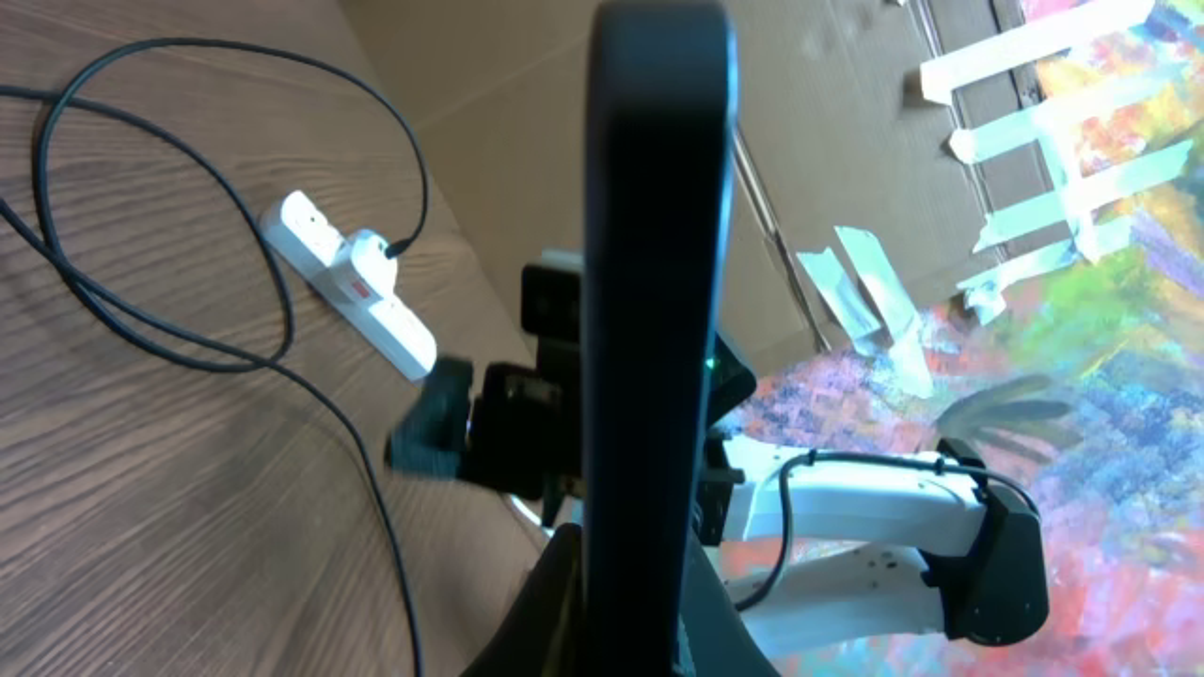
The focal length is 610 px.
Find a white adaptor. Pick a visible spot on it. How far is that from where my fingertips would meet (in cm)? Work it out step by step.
Where the fingertips would meet: at (597, 556), depth ~ 9.5 cm
White adaptor: at (345, 266), depth ~ 50.2 cm
Forward = object depth - fingertip depth = 50.2 - 9.5 = 40.7 cm
Right of the fingertips ~ -21.2 cm
Down from the fingertips ~ -9.4 cm
Total distance = sqrt(forward**2 + right**2 + down**2) = sqrt(40.7**2 + (-21.2)**2 + (-9.4)**2) = 46.8 cm
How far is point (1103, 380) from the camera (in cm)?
99.5
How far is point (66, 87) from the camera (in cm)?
35.4
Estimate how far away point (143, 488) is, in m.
0.306
